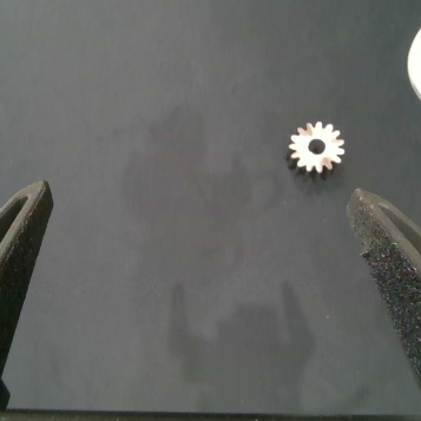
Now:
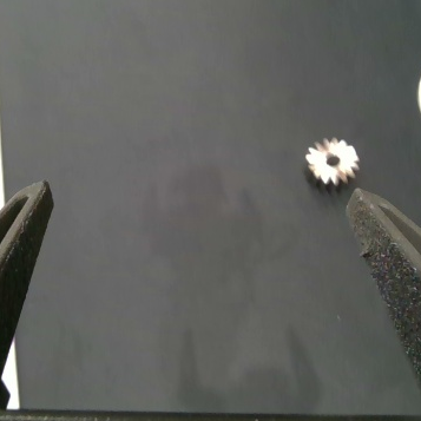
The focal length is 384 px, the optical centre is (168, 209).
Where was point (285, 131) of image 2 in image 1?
[263, 110]
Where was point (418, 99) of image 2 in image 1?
[407, 68]
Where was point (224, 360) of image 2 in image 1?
[207, 368]
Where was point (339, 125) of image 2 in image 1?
[320, 102]
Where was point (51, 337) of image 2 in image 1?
[21, 353]
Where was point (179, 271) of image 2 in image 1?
[154, 275]
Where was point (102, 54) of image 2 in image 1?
[52, 27]
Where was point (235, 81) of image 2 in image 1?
[204, 54]
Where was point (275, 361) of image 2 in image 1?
[260, 366]
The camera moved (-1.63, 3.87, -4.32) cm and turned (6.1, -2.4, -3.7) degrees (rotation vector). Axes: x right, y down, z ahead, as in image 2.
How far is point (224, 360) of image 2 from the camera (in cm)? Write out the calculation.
In image 1: (207, 368)
Lens distortion: small
Without the rotation = (207, 368) rotated by (-6.1, 2.4, 3.7) degrees = (213, 422)
Shift in y = 422 − 360 = 62 px
Pixels from centre = 422 − 209 = 213 px
Depth = (focal length × move down − pixels from centre × move ahead) / shift = (384 × 3.87 − 213 × (-4.32)) / 62 = (1486.08 − (-920.16)) / 62 = 2406.24 / 62 = 38.8 cm
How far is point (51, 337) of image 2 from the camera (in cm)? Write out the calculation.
In image 1: (21, 353)
Lens distortion: small
Without the rotation = (21, 353) rotated by (-6.1, 2.4, 3.7) degrees = (22, 389)
Shift in y = 389 − 337 = 52 px
Pixels from centre = 389 − 209 = 180 px
Depth = (focal length × move down − pixels from centre × move ahead) / shift = (384 × 3.87 − 180 × (-4.32)) / 52 = (1486.08 − (-777.6)) / 52 = 2263.68 / 52 = 43.5 cm
